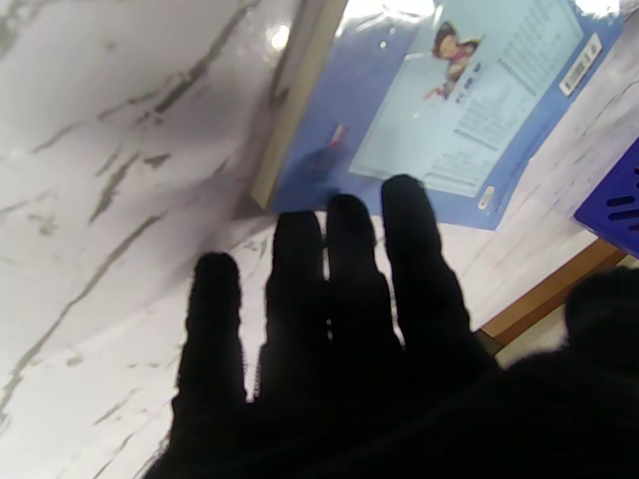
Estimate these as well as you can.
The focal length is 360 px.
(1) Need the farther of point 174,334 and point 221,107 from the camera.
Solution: point 174,334
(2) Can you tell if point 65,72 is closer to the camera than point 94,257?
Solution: yes
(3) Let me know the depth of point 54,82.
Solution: 8.5 centimetres
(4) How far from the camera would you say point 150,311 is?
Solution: 14.2 centimetres
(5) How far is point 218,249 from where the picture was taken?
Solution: 14.6 centimetres
